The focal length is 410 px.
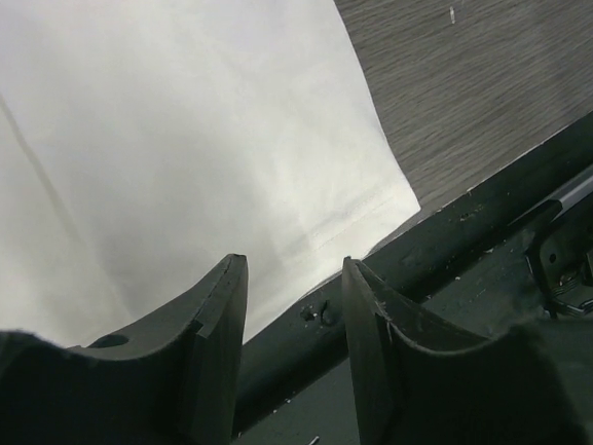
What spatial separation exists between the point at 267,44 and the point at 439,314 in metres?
0.177

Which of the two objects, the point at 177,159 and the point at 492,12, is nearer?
the point at 177,159

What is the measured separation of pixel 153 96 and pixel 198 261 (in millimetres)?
74

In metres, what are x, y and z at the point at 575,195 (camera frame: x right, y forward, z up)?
(0.194, 0.275, 0.019)

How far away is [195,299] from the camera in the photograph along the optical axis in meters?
0.103

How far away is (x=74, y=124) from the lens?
159mm

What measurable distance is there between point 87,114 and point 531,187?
0.282m

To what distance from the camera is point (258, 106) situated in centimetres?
18.7

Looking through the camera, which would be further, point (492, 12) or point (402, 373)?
point (492, 12)

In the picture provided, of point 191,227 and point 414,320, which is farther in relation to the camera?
point 191,227

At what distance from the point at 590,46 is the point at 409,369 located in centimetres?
31.5

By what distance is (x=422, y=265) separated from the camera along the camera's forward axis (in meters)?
0.251

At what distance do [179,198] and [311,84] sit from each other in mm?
84

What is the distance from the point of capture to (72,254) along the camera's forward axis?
0.535 feet

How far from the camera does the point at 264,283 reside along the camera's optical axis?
0.195 metres

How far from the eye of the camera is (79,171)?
16.1 centimetres

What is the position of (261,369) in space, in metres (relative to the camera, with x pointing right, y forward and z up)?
(-0.019, 0.214, -0.078)

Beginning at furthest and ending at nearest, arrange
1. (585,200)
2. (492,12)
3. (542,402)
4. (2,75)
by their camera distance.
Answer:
(585,200) → (492,12) → (2,75) → (542,402)

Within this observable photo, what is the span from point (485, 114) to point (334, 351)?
16.6cm

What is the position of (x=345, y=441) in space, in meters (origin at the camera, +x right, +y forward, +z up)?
(0.027, 0.220, -0.120)

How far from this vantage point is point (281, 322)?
21.6 cm

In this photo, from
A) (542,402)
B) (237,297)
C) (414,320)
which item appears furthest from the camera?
(237,297)

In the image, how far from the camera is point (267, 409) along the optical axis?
0.206 metres
